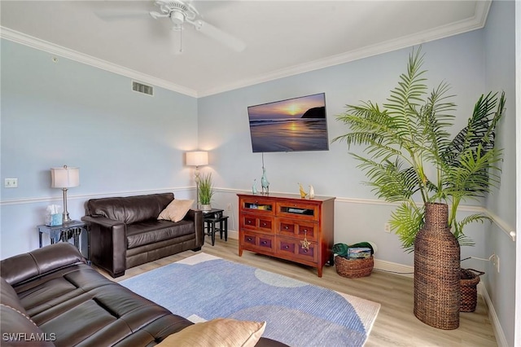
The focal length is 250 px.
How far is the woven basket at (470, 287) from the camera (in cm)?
213.9
